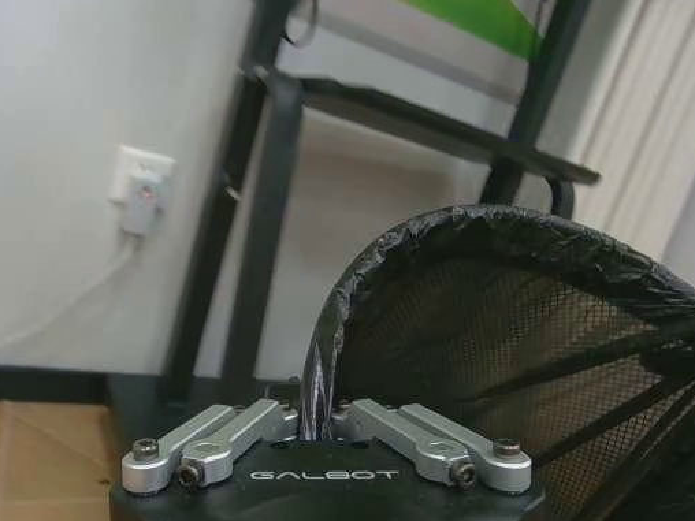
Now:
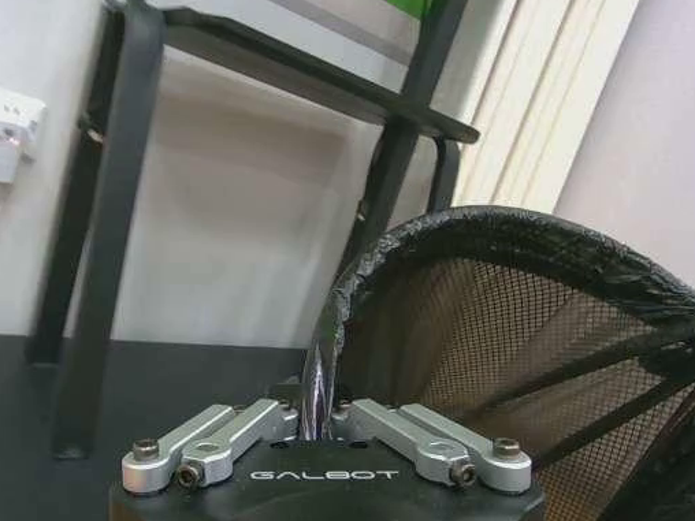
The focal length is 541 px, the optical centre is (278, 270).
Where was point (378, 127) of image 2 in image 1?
[484, 168]
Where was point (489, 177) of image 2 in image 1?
[599, 216]
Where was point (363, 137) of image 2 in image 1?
[467, 176]
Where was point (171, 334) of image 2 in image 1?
[281, 372]
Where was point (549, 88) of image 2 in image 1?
[664, 122]
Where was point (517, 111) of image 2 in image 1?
[630, 147]
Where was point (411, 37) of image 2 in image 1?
[518, 78]
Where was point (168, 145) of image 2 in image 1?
hidden
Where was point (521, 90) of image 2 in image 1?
[635, 127]
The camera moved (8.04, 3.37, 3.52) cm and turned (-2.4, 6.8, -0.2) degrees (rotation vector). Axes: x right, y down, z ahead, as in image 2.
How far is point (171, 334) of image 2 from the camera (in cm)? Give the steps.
Same point in image 1: (281, 372)
Lens distortion: small
Corrected for the turn = (281, 372) rotated by (2.4, -6.8, 0.2) degrees = (216, 349)
Disparity in x = 216 - 171 = 45 px
Pixels from centre = 216 - 278 = -62 px
Depth = (focal length * move right - pixels from centre * move ahead) / disparity = (541 * 8.04 - (-62) * 3.52) / 45 = (4349.64 - (-218.24)) / 45 = 4567.88 / 45 = 101.5 cm
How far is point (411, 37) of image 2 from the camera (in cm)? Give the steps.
Same point in image 1: (518, 78)
Lens distortion: small
Corrected for the turn = (518, 78) rotated by (2.4, -6.8, 0.2) degrees = (448, 62)
Disparity in x = 448 - 411 = 37 px
Pixels from centre = 448 - 278 = 170 px
Depth = (focal length * move right - pixels from centre * move ahead) / disparity = (541 * 8.04 - 170 * 3.52) / 37 = (4349.64 - 598.4) / 37 = 3751.24 / 37 = 101.4 cm
